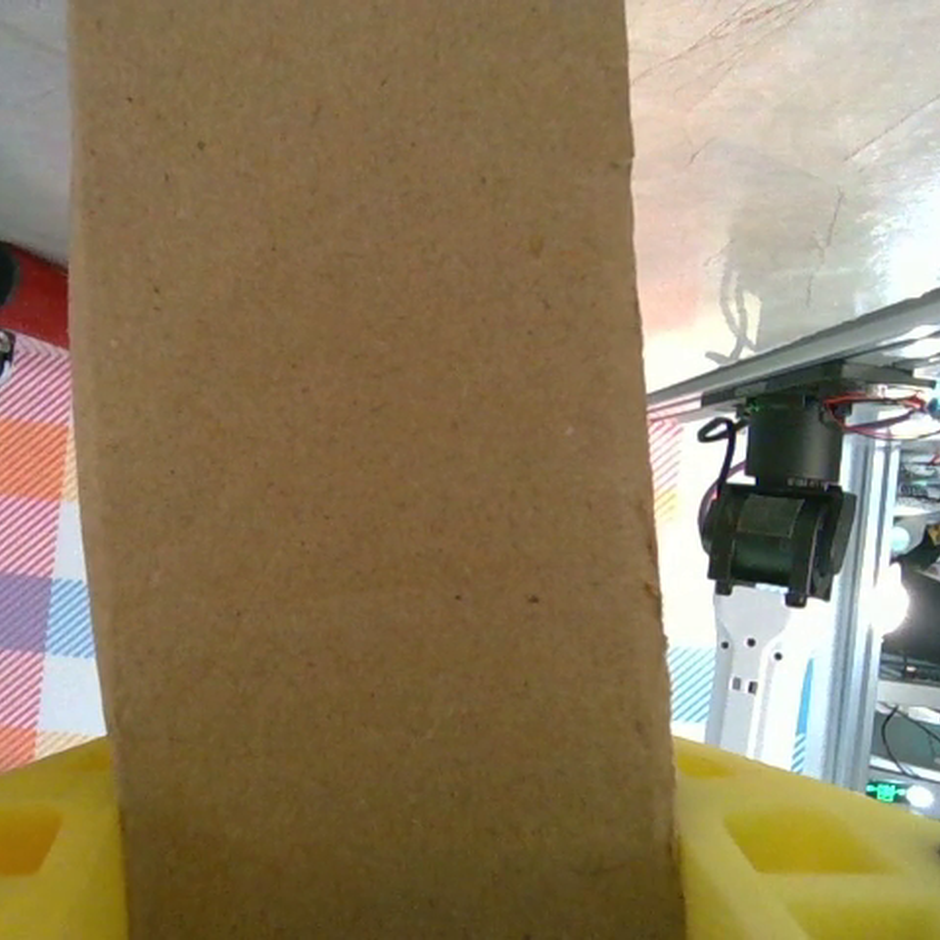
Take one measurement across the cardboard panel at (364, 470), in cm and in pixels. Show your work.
True size ~ 5.1 cm
Edges: (81, 489), (647, 452)
Size in the image = sqrt((647 - 81)**2 + (489 - 452)**2) = 567 px
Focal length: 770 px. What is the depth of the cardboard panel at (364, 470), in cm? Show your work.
Distance from the camera = focal length * true size / size in the image = 770 * 5.1 / 567 = 6.9 cm
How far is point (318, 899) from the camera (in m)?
0.070
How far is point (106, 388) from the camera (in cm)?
7.0
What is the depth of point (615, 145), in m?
0.068
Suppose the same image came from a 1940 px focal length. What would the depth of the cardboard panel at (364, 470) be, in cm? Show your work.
Distance from the camera = focal length * true size / size in the image = 1940 * 5.1 / 567 = 17.4 cm
